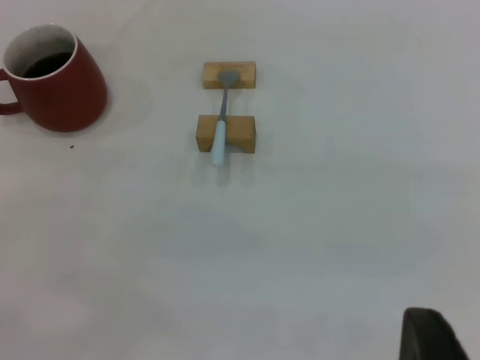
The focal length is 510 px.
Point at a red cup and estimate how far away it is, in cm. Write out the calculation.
Pixel: (57, 80)
Edges: (53, 25), (53, 129)
Span in pixels = 129 − 25 = 104 px
Real span ≈ 11.1 cm
Depth = focal length × real span ÷ span in pixels = 510 × 11.1 ÷ 104 = 54.4 cm
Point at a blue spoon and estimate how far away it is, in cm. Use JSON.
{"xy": [221, 123], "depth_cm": 53.2}
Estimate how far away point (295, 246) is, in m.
0.502
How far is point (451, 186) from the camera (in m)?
0.525
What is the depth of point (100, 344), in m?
0.467
